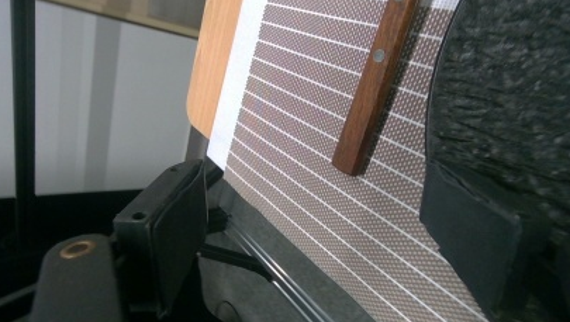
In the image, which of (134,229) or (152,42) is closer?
(134,229)

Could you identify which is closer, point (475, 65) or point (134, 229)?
point (134, 229)

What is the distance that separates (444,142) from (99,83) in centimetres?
121.8

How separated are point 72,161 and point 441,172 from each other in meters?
1.315

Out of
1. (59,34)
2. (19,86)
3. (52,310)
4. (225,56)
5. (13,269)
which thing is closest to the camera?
(52,310)

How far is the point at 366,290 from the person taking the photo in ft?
0.550

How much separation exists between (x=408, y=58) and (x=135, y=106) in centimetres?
121.3

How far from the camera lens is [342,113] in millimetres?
175

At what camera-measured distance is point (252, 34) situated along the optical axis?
0.744 feet

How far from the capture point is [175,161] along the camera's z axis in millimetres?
1354

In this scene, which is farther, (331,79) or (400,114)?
(331,79)

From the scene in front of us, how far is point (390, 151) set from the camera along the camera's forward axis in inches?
6.12

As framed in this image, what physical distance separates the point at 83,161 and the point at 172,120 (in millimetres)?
361

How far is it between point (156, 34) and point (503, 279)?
4.264 feet

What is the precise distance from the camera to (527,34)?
10.0cm

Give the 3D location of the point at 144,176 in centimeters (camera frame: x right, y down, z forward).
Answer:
(-59.9, 6.5, 129.3)

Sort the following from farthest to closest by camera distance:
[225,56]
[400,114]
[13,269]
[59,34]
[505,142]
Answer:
[59,34] → [13,269] → [225,56] → [400,114] → [505,142]

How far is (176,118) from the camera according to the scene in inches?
50.83

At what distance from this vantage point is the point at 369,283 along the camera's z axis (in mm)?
166

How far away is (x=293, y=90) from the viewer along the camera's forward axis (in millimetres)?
201

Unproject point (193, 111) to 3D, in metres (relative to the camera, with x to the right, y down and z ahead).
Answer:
(-0.101, -0.055, 0.337)

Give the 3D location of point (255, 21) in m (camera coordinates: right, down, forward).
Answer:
(-0.022, -0.103, 0.225)

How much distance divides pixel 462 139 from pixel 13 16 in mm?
912
